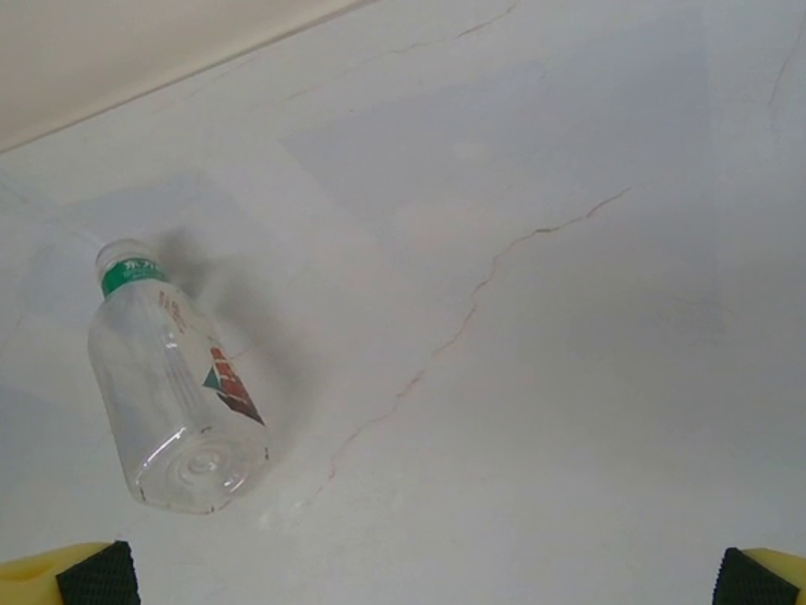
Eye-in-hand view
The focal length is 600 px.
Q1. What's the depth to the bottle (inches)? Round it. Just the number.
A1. 11

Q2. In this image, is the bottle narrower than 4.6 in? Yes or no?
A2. yes

